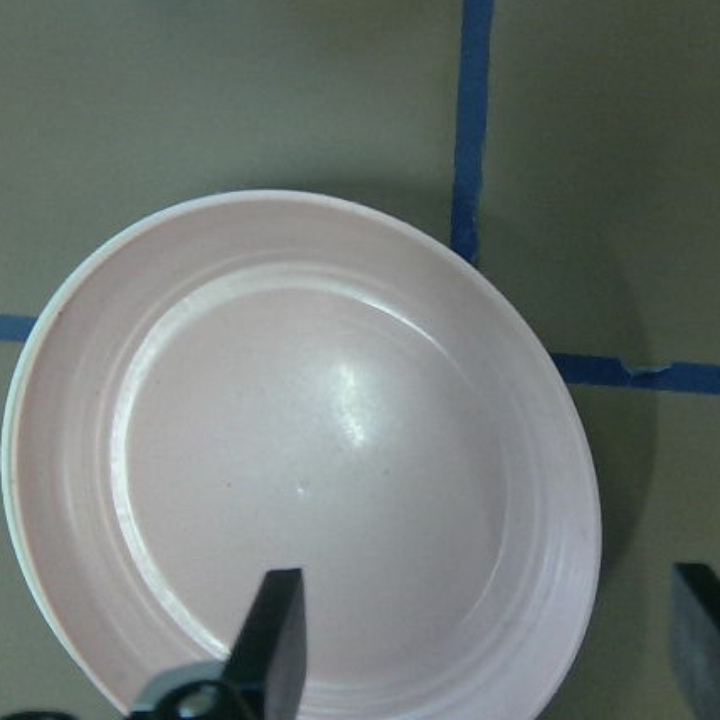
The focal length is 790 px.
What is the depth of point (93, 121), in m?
0.28
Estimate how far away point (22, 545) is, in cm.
28.1
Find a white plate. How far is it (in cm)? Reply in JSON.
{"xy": [271, 382], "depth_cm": 27.7}
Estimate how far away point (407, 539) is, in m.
0.28
